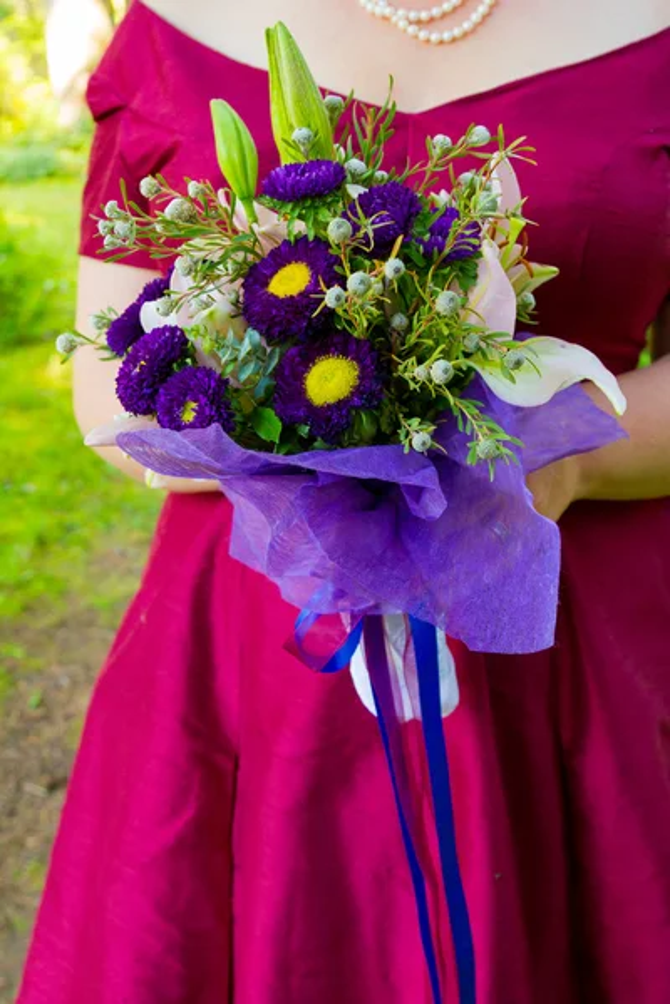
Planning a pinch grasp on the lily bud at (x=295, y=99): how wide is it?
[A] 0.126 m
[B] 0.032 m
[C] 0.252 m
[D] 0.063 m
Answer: B
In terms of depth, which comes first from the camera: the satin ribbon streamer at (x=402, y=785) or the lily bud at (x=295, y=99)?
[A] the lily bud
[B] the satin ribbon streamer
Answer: A
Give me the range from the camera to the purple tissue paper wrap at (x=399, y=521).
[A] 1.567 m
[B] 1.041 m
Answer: B
